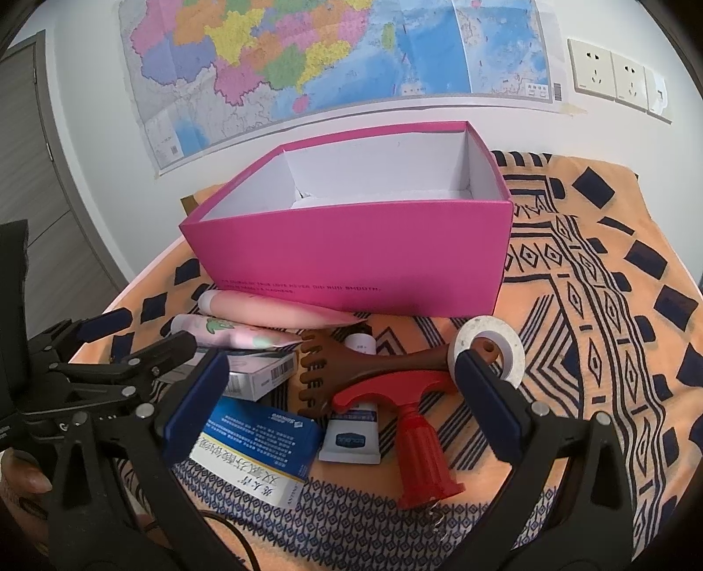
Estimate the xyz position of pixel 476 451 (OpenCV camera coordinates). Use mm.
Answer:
(82, 106, 125)

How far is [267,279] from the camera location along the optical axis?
0.756ft

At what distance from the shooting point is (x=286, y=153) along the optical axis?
36.4cm

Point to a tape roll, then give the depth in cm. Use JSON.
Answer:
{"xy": [488, 352], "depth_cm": 16.3}

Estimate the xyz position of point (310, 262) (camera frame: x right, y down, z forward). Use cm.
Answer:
(-2.4, -1.2, 20.2)

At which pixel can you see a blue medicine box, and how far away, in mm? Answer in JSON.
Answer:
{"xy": [255, 444], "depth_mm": 139}

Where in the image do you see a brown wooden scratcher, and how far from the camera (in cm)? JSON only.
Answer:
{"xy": [374, 365], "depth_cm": 17.0}

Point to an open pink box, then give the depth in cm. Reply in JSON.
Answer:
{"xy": [352, 259], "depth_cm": 19.3}

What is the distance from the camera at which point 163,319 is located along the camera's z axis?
27.8 centimetres

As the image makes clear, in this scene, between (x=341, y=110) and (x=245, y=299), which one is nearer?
(x=245, y=299)

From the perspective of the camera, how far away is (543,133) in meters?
0.29

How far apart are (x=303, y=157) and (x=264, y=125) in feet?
0.34

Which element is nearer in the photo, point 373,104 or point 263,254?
point 263,254

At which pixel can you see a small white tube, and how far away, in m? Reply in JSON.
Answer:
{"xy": [352, 435], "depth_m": 0.149}

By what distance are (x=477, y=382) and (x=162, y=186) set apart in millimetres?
634

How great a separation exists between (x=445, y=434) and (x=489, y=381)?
84 mm

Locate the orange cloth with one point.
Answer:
(615, 308)

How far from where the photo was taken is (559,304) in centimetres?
17.9

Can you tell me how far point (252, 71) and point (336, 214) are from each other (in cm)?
35.5

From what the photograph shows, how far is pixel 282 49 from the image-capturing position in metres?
0.29

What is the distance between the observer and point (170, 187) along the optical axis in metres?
0.47

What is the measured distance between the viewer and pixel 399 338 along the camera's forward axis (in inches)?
8.01

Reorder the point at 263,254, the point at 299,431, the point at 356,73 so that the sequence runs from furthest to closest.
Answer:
the point at 356,73, the point at 263,254, the point at 299,431
